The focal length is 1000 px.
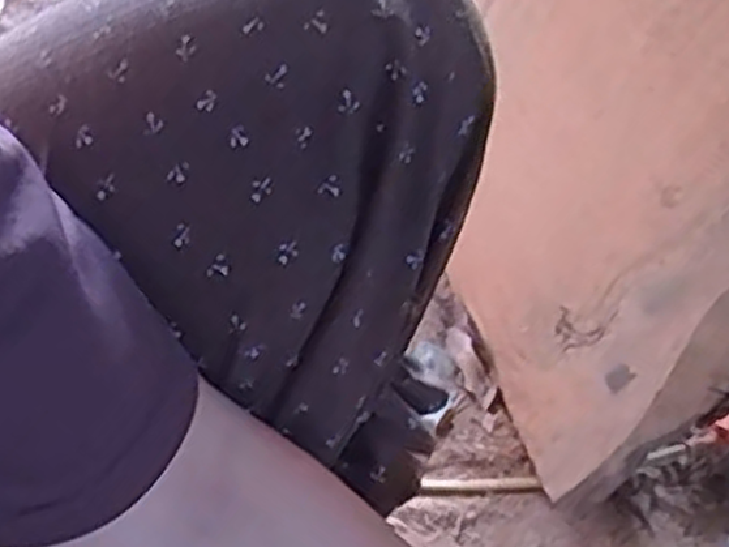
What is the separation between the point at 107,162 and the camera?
309mm

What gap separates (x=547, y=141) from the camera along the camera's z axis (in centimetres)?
71.3

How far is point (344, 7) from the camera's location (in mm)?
309

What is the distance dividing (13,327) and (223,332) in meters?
0.086

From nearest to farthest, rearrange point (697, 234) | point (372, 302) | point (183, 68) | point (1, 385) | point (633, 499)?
point (1, 385) < point (183, 68) < point (372, 302) < point (697, 234) < point (633, 499)

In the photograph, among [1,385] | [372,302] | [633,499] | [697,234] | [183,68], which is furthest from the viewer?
[633,499]

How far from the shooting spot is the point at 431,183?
1.127 feet

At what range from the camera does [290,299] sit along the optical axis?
12.85 inches

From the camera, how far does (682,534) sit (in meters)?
0.696

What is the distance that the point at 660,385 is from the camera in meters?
0.611

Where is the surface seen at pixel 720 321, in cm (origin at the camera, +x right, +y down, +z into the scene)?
(20.4, 2.8, 58.1)

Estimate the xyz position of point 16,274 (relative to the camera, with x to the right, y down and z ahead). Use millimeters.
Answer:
(-87, 1, 249)

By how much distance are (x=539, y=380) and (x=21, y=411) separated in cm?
51.0

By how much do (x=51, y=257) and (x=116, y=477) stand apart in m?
0.064

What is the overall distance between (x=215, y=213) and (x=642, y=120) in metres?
0.398

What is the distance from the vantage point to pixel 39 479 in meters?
0.266

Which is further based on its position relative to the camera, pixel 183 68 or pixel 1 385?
pixel 183 68

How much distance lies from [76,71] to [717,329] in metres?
0.407

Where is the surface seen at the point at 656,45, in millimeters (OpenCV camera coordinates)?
(178, -138, 632)

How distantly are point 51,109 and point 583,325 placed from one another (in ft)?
1.458

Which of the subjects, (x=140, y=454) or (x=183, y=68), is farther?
(x=183, y=68)

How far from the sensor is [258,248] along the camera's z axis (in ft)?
1.033

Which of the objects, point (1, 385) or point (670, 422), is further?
point (670, 422)
